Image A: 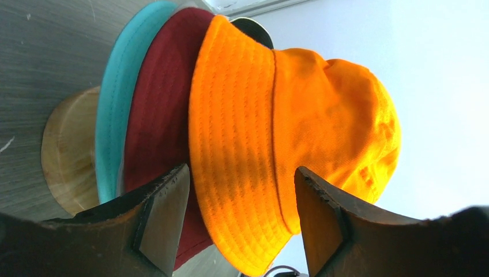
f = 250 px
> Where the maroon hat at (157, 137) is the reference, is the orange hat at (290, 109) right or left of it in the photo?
right
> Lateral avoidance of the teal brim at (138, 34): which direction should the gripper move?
right
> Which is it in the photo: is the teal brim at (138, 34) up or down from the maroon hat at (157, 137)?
up
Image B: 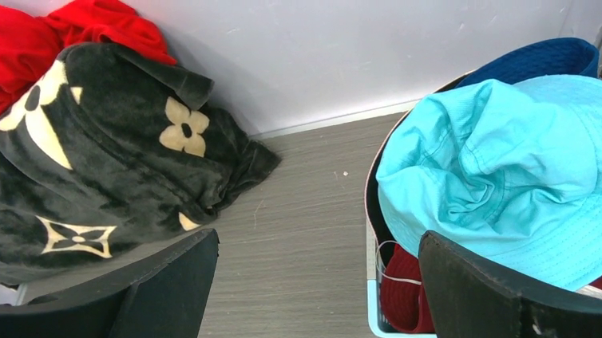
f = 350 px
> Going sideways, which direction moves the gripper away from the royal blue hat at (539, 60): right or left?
left
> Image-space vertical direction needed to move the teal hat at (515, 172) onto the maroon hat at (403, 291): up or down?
down
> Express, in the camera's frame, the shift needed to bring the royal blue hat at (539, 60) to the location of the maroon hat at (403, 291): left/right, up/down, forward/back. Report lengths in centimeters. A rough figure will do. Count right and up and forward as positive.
-13, -26, +5
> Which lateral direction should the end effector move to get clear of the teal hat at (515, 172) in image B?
left
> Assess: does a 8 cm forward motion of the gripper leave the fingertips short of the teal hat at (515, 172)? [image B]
Yes.
